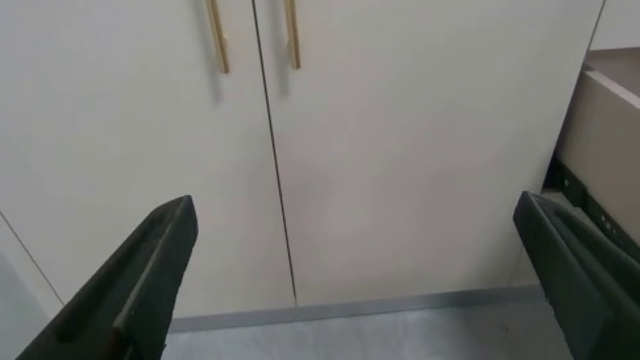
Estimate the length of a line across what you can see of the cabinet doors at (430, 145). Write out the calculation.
Real size ≈ 40.6 cm
Edge pixels: (275, 145), (553, 145)
Size in pixels = 553 - 275 = 278 px
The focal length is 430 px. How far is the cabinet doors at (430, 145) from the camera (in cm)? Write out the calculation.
Depth = focal length · real size / size in pixels = 430 · 40.6 / 278 = 62.8 cm
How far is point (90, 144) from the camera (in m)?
0.553
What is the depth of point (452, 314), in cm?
91.4
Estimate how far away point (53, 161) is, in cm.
56.1
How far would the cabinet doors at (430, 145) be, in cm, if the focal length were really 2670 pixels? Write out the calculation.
Depth = focal length · real size / size in pixels = 2670 · 40.6 / 278 = 389.9 cm
